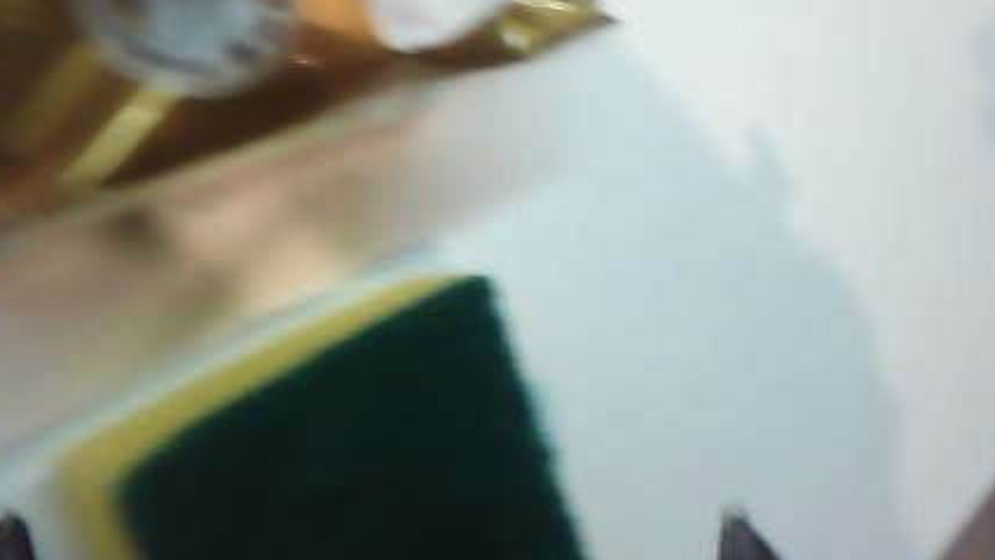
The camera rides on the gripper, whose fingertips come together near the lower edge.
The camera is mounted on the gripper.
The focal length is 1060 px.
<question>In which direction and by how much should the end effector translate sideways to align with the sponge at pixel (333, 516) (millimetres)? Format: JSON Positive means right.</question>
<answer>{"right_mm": -11}</answer>
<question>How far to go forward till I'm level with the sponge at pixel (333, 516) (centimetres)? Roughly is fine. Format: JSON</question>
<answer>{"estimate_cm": 4}</answer>
